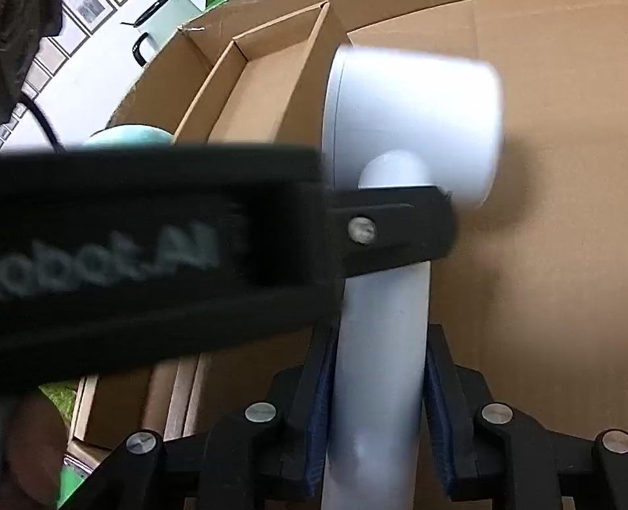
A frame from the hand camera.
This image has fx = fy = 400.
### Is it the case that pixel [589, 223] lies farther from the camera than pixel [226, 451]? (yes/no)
yes

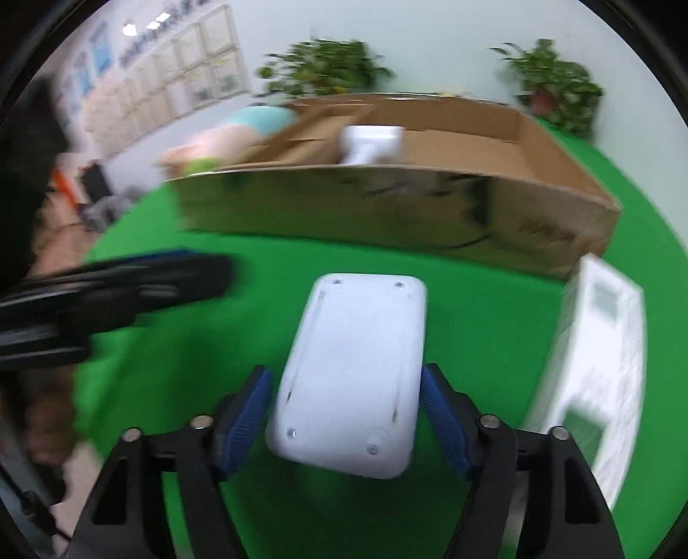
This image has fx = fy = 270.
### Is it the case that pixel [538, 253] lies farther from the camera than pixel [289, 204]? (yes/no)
no

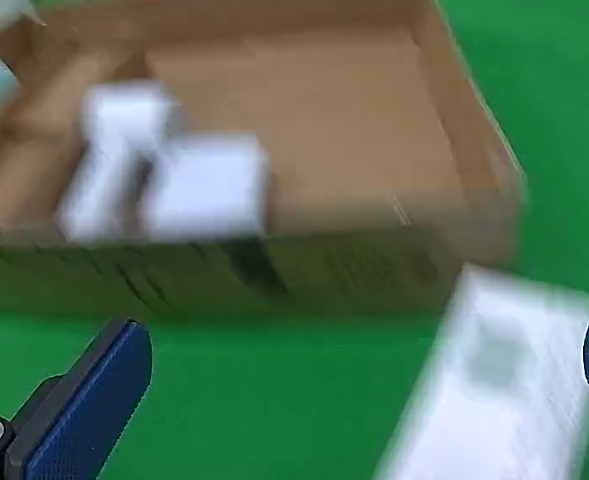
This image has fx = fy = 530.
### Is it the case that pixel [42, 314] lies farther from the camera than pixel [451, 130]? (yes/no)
no

